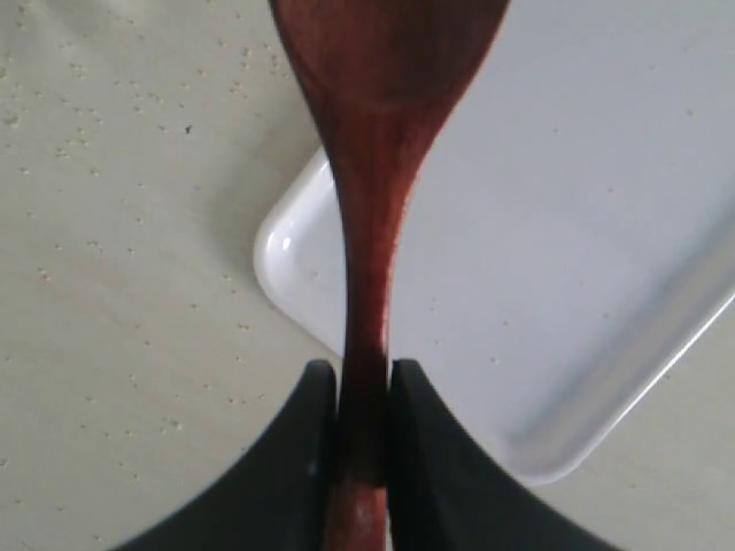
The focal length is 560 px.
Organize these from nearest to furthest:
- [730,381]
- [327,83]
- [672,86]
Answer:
1. [327,83]
2. [672,86]
3. [730,381]

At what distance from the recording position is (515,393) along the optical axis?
291 mm

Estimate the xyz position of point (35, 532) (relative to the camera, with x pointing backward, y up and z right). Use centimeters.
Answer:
(-30.3, -14.9, -17.6)

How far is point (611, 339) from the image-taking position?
286 millimetres

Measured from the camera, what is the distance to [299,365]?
28.7 cm

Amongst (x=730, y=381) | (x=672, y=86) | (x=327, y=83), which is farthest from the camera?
(x=730, y=381)

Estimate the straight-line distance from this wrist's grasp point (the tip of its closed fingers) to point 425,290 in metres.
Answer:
0.165

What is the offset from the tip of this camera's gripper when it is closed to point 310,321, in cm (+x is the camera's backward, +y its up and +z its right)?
(-16.0, -0.3, -2.7)

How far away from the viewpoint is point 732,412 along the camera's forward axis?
0.292m

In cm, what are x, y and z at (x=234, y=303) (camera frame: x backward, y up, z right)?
(-28.2, -2.6, -6.5)

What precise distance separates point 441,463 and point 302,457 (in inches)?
0.77

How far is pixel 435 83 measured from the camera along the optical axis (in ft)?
0.313

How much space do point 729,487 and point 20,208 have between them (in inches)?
15.15

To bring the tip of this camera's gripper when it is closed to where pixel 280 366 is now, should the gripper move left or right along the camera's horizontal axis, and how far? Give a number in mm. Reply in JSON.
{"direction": "left", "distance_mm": 42}

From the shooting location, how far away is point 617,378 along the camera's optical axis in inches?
11.34

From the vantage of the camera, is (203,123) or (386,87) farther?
(203,123)

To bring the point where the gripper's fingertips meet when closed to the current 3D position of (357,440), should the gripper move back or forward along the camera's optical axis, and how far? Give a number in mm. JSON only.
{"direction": "back", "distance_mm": 19}

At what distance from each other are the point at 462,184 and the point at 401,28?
0.605 ft

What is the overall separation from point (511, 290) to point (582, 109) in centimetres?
9.2

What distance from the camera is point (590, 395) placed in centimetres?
29.0

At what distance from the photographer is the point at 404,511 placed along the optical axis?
0.092 meters

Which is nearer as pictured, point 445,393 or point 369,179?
point 369,179

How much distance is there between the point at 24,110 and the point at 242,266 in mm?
123

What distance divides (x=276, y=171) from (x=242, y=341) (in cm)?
8.7

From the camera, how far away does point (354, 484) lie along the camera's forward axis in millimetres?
101

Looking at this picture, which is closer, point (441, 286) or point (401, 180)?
point (401, 180)

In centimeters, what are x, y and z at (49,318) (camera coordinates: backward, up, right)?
(-28.3, -3.3, -15.6)
